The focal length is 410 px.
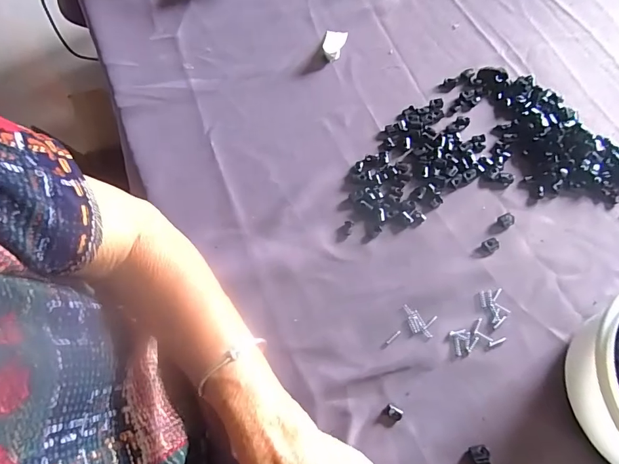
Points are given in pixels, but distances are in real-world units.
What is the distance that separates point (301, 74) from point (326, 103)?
0.060m

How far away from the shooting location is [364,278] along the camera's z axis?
15.51 inches

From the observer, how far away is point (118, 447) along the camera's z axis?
0.273 m

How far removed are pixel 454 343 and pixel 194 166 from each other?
0.318 m

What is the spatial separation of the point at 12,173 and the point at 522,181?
44.0cm

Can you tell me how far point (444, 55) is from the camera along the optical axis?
0.506 meters

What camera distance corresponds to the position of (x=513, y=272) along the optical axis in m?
0.391

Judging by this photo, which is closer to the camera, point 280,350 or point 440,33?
point 280,350

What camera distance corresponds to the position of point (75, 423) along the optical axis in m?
0.242

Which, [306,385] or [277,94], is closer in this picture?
[306,385]

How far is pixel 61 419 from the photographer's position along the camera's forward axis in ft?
0.754

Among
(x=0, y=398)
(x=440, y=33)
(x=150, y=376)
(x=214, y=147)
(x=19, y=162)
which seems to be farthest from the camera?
(x=440, y=33)

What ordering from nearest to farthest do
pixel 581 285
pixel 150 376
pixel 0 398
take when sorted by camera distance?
pixel 0 398
pixel 150 376
pixel 581 285

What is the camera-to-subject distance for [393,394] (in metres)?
0.348

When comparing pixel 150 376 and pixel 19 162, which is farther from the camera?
pixel 150 376

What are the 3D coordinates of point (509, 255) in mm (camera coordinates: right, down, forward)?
(195, 23, 398)

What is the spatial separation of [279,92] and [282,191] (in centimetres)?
13.9

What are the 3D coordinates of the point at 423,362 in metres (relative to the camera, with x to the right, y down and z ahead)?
(0.100, 0.115, 0.358)

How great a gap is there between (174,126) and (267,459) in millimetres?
363

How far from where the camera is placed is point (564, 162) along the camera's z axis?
42.7 cm

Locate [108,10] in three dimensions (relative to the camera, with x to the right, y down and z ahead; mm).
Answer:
(-268, -296, 546)

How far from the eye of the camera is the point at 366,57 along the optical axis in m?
0.514

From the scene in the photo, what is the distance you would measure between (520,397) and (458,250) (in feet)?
0.457
